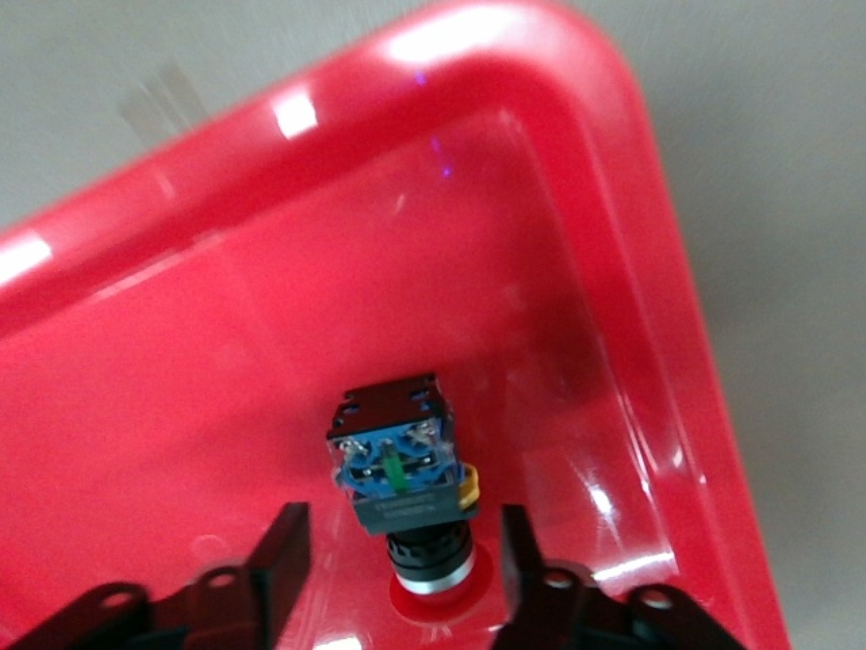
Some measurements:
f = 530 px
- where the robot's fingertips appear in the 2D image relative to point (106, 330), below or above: Below
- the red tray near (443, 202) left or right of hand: Right
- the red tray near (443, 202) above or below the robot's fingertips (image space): Above
